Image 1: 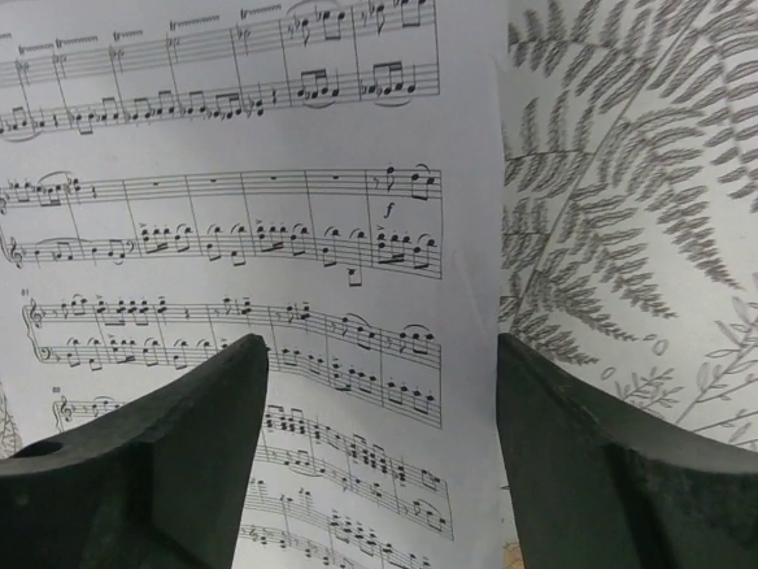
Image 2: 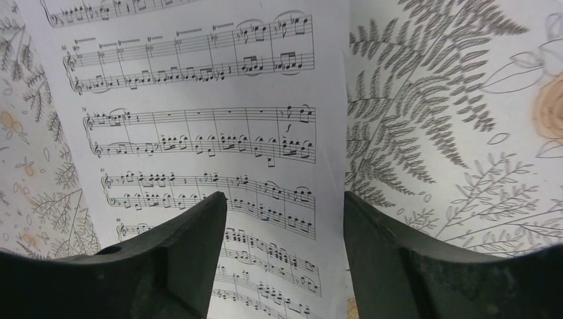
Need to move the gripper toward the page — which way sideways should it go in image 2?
left

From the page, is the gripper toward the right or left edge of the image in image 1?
right

